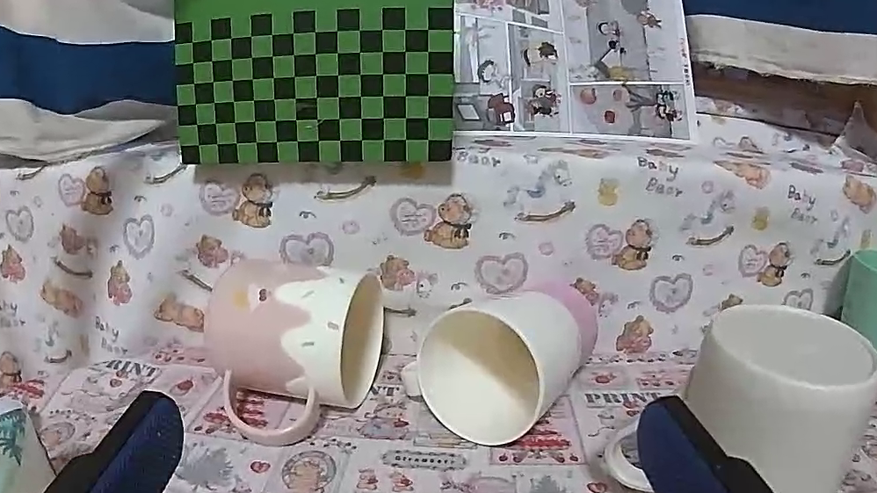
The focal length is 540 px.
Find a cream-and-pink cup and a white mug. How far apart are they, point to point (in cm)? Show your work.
Cream-and-pink cup: at (284, 329), depth ≈ 28.7 cm
White mug: at (782, 385), depth ≈ 13.5 cm
Offset across the image ≈ 18.4 cm
Depth offset = 28.7 − 13.5 = 15.2 cm
Straight-line distance = √(offset across the image² + depth offset²) = √(18.4² + 15.2²) = 23.9 cm
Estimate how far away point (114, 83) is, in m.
0.368
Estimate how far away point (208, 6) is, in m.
0.292
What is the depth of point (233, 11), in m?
0.293
